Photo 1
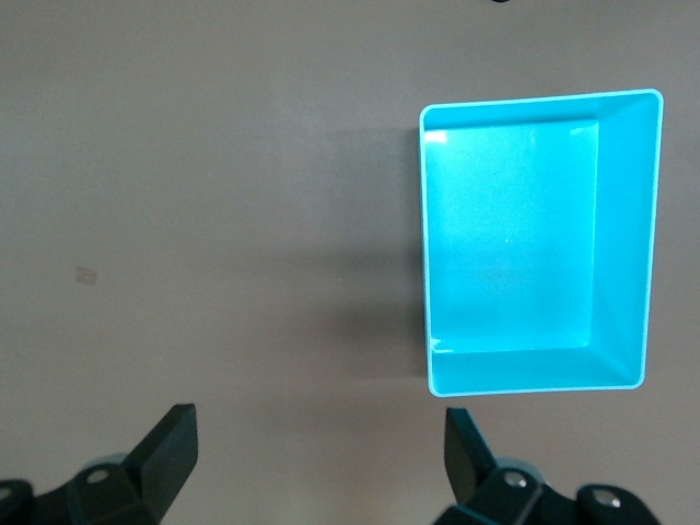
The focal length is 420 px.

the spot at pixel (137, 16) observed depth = 0.518 m.
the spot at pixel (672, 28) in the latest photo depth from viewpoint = 0.494 m.
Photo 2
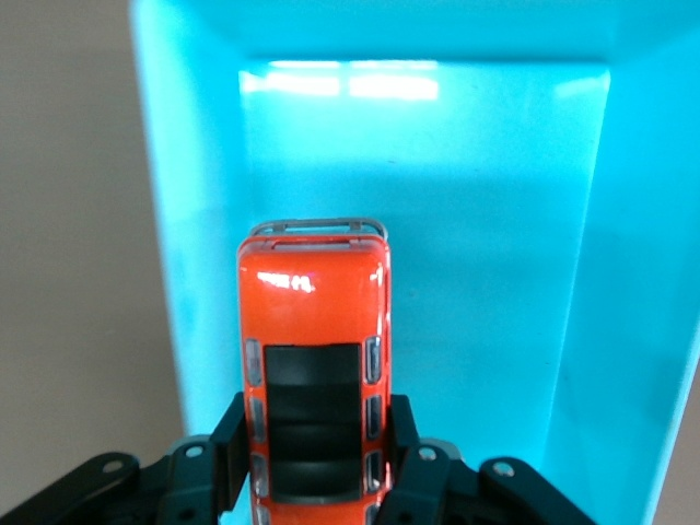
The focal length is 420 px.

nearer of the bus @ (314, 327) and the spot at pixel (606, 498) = The bus @ (314, 327).
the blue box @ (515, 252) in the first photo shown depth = 0.548 m.
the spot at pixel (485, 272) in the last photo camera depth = 0.284 m.
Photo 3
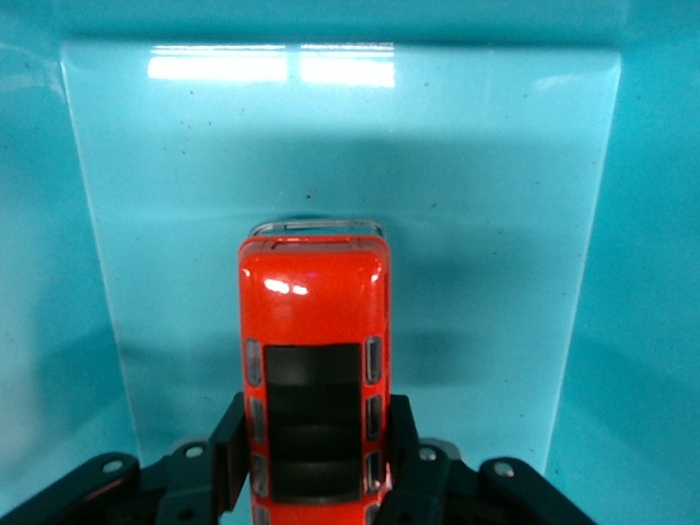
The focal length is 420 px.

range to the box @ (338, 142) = 0.173 m.
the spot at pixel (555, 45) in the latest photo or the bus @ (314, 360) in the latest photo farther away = The spot at pixel (555, 45) in the latest photo.
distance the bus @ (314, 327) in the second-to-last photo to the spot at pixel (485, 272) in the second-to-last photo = 0.189 m.
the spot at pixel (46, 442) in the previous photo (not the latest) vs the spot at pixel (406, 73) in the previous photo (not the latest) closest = The spot at pixel (406, 73) in the previous photo (not the latest).
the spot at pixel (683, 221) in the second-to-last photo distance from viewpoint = 0.196 m.
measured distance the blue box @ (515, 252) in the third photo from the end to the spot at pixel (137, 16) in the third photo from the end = 0.560 m.
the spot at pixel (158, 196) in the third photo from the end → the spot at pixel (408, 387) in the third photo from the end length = 0.427 m.
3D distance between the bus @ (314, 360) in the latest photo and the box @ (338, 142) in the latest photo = 0.092 m.
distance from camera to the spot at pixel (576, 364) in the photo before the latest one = 0.280 m.
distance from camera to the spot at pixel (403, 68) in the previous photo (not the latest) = 0.249 m.
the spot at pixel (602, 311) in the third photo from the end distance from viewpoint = 0.534 m.
